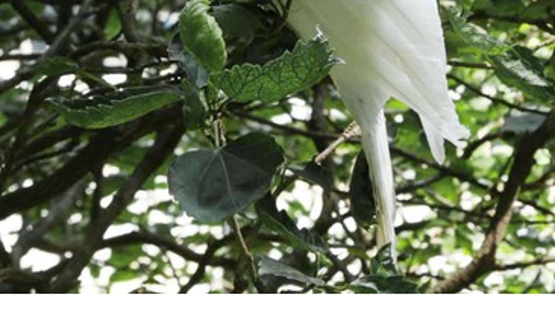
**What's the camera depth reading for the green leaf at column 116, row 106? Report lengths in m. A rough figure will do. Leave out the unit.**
0.90

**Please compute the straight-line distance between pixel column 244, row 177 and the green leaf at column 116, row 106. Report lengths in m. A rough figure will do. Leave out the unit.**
0.08

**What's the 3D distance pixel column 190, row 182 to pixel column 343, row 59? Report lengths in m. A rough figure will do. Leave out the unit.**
0.13

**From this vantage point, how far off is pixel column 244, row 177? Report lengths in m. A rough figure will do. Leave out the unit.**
0.89

